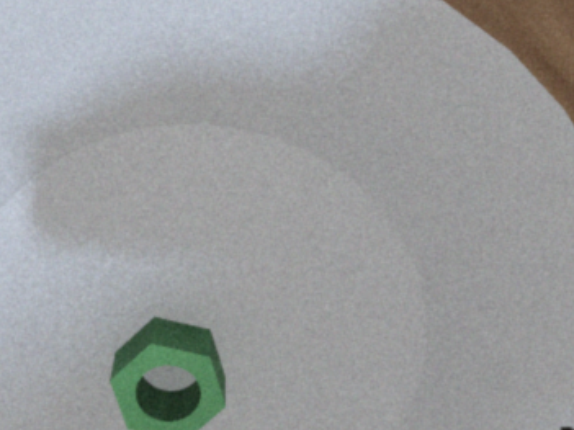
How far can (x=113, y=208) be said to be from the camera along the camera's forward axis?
17.7 centimetres

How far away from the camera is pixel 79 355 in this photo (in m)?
0.189

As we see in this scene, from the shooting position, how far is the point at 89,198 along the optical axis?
176 mm

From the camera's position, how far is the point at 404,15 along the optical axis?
0.507 feet

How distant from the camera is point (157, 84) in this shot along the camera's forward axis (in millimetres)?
163

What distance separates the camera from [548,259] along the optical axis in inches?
6.95

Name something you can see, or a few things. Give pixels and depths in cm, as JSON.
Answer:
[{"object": "plate", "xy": [224, 201], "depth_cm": 17.8}, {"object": "nut", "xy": [164, 404], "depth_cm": 18.9}]

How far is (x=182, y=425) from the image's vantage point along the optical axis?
0.605ft

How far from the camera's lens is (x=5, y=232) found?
177 mm
